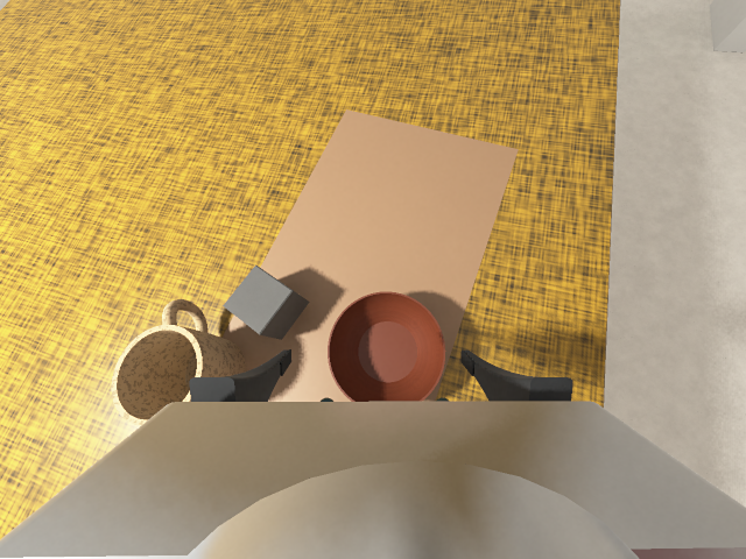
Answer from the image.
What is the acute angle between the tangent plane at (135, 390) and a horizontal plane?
about 88 degrees
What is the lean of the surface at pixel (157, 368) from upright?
about 4 degrees
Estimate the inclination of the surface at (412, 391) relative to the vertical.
about 31 degrees
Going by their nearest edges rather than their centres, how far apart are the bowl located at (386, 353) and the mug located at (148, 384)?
about 89mm
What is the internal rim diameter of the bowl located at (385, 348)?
about 94mm
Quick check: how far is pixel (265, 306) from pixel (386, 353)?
about 117mm
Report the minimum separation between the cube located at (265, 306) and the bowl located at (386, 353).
about 45mm
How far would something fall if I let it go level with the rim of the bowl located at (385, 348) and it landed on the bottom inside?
about 34mm
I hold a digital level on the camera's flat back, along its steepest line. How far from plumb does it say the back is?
about 71 degrees
